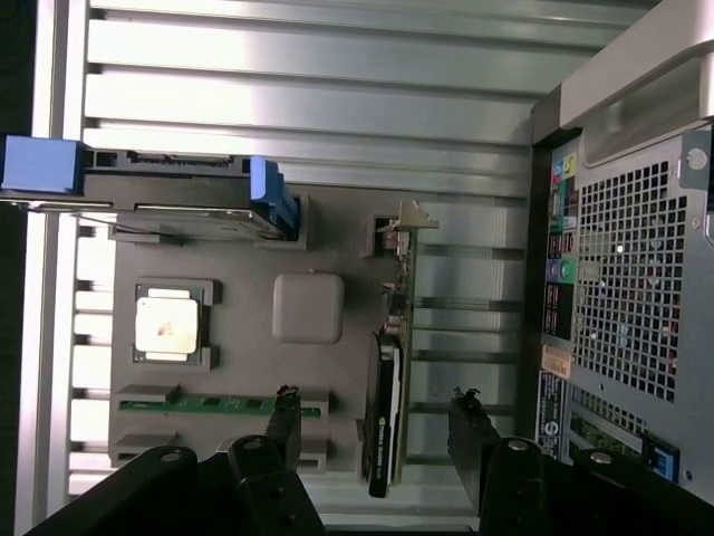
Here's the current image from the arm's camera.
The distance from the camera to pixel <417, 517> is 13.1 inches.
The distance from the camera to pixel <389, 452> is 9.8 inches.
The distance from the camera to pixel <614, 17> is 13.1 inches.
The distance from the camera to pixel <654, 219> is 8.4 inches.
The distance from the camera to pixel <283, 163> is 12.8 inches.
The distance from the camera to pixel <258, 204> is 6.9 inches.
